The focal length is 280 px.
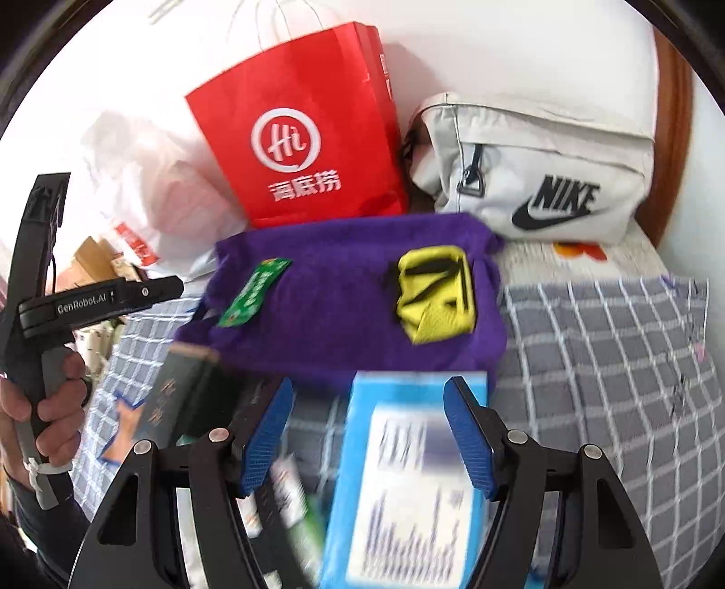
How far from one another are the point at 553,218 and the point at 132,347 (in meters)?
0.645

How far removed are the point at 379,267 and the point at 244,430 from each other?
268 millimetres

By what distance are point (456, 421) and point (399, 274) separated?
0.696 ft

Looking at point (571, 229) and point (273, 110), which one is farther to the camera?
point (571, 229)

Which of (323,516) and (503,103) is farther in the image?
(503,103)

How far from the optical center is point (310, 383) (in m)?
0.226

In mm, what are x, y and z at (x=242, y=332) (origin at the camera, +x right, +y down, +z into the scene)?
(-144, 27, 299)

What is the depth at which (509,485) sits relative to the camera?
2.18 inches

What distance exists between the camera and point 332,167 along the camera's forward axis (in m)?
0.294

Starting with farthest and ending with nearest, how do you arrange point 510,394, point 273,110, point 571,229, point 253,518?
point 571,229 > point 273,110 > point 510,394 > point 253,518

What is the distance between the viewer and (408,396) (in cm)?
16.6

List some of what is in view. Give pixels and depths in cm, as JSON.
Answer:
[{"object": "purple towel", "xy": [344, 289], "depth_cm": 31.2}]

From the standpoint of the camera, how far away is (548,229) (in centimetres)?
27.4

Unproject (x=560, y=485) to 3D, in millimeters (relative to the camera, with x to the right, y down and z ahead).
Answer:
(57, 52, 55)

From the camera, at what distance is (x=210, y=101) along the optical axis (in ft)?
0.739

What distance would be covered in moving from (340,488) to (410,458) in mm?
46

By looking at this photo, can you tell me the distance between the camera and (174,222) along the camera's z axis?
30.9 cm

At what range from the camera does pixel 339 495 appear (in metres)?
0.138
